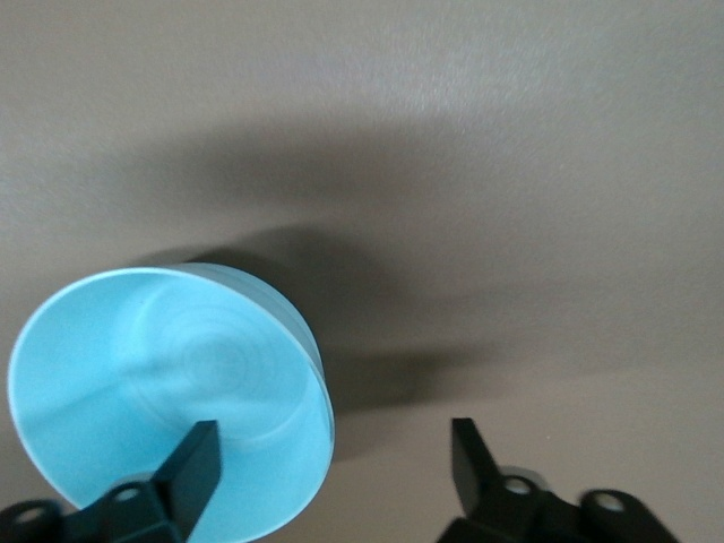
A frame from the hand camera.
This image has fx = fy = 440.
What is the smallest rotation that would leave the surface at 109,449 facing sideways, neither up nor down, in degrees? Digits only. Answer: 26
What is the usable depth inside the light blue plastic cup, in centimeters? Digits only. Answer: 4.0
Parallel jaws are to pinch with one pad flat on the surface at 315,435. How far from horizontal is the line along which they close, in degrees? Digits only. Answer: 18
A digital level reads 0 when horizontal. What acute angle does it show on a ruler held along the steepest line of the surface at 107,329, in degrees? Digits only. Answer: 63
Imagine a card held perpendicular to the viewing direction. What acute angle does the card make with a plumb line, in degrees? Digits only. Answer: 73
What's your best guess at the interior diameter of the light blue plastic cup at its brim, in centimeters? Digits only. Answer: 11.7
